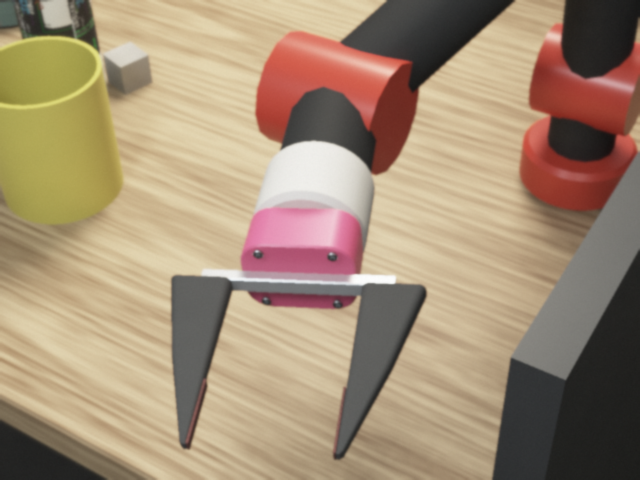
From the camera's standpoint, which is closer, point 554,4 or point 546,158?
point 546,158

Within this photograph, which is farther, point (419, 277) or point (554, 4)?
point (554, 4)

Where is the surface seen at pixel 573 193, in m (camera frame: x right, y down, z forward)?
(0.183, -0.034, 0.753)

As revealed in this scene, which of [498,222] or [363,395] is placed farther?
[498,222]

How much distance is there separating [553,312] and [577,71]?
0.373 meters

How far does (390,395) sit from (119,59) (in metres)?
0.405

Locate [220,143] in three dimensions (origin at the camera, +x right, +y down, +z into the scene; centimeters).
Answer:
(-8.0, -7.8, 83.9)

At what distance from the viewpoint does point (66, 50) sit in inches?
30.27

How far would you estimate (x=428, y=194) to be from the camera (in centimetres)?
78.6

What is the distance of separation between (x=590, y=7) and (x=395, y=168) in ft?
0.678

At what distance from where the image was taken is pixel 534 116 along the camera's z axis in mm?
856

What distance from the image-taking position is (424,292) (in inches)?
18.16

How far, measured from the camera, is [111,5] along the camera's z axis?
1.005m

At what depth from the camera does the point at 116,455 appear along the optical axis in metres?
0.616

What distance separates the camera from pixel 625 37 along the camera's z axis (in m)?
0.681

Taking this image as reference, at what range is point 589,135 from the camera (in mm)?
738

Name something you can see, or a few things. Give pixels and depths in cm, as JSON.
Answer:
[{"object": "mug", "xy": [59, 137], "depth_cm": 72.1}]

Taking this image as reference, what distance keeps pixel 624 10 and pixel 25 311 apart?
0.441m
